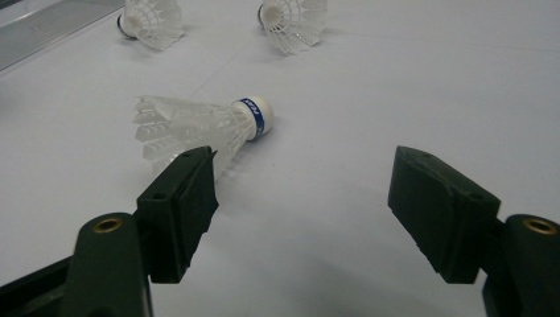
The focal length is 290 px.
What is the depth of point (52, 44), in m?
0.348
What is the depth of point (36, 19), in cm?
41.7
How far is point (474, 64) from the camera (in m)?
0.218
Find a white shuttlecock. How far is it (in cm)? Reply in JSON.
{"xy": [184, 124], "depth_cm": 13.7}
